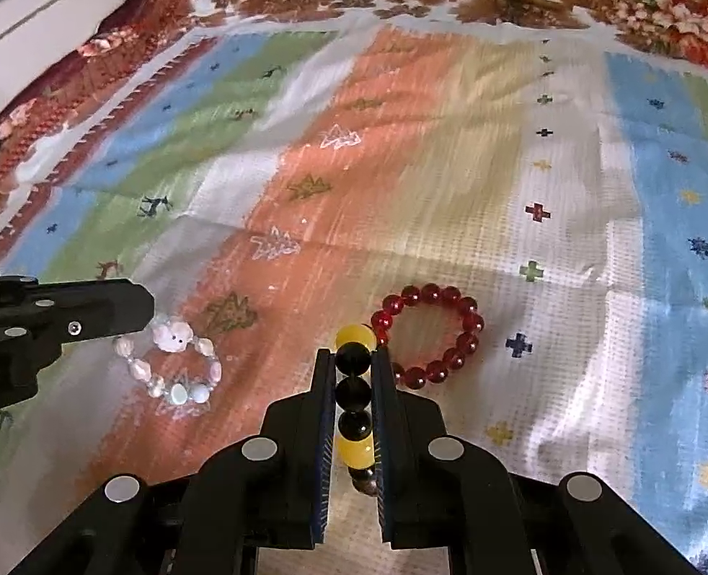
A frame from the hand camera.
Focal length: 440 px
(1) depth from camera for the point at column 554, row 343
Measure in centimetres.
Solution: about 25.1 centimetres
(2) Given the point at column 550, row 76 and the point at column 408, row 508, return the one farther from the camera.
Solution: the point at column 550, row 76
(3) distance from camera to the point at column 595, row 48 in centimetres?
Solution: about 46.9 centimetres
(4) Tell me how far into the scene the point at column 303, row 253 sits, measured from the camera. Measure in centimetres.
Solution: about 33.1 centimetres
(5) How far away from the viewer does the point at column 25, row 447 sit in centimetres?
Solution: about 24.4 centimetres
(6) Estimate the distance between the camera and the point at column 192, row 173. Measure in centimetres.
Solution: about 41.3 centimetres
(7) Compute the norm of the vector from the point at column 303, row 253 to the point at column 408, row 508. Measure in centimetres.
Solution: about 27.2 centimetres
